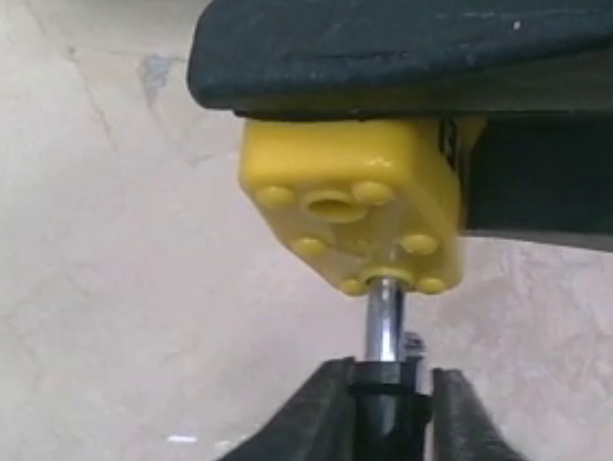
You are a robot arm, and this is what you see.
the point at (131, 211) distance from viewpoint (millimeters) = 350
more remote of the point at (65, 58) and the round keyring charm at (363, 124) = round keyring charm not visible
